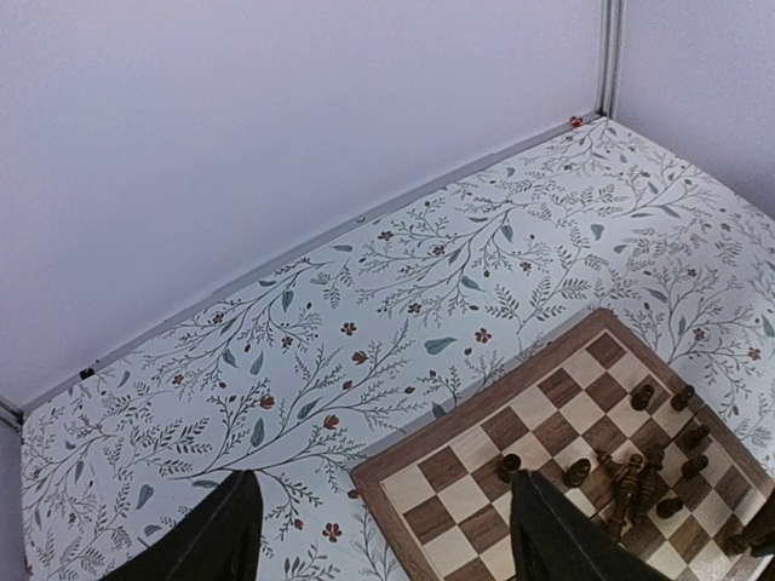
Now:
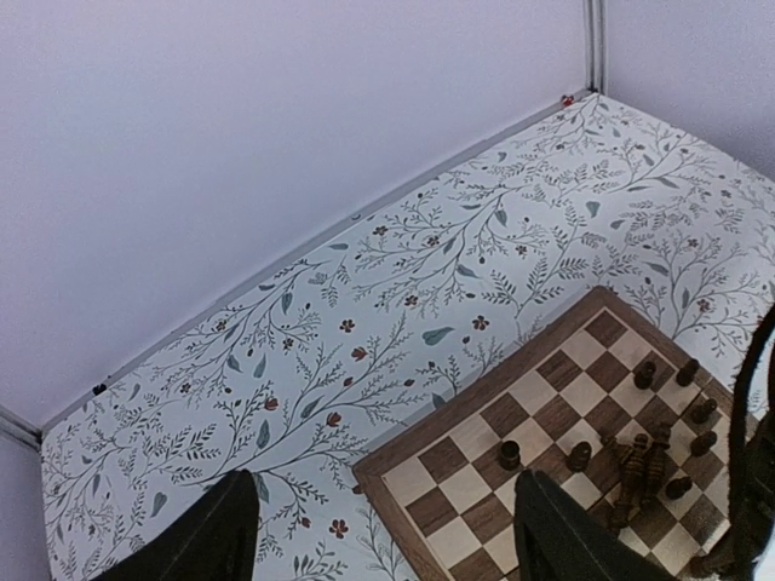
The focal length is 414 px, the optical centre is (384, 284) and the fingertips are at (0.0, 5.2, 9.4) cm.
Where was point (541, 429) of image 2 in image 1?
[540, 444]
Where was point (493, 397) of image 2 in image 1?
[494, 410]
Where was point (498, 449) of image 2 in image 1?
[497, 461]
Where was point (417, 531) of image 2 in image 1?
[414, 539]
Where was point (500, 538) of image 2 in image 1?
[497, 548]
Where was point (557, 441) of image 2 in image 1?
[555, 456]
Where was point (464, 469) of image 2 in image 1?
[463, 479]
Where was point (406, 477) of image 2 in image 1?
[404, 484]
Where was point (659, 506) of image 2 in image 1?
[649, 524]
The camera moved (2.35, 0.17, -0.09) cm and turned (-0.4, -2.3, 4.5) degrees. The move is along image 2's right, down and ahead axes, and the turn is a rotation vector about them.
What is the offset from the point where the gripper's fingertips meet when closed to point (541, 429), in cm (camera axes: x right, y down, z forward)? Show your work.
Same point in image 1: (540, 444)
Lens distortion: too large to triangulate
Depth ≈ 29.6 cm
Right of the camera ≈ 12.4 cm
Down from the camera ≈ 11.4 cm
Offset = (right, down, depth) - fingertips = (12.4, 11.4, 29.6) - (0.0, 5.2, 9.4) = (12.4, 6.2, 20.2) cm
Between the fingers? no
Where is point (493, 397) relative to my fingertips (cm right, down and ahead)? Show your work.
Same point in image 1: (494, 410)
Lens distortion: too large to triangulate
Depth ≈ 32.5 cm
Right of the camera ≈ 9.0 cm
Down from the camera ≈ 9.3 cm
Offset = (right, down, depth) - fingertips = (9.0, 9.3, 32.5) - (0.0, 5.2, 9.4) = (9.0, 4.1, 23.1) cm
Between the fingers? no
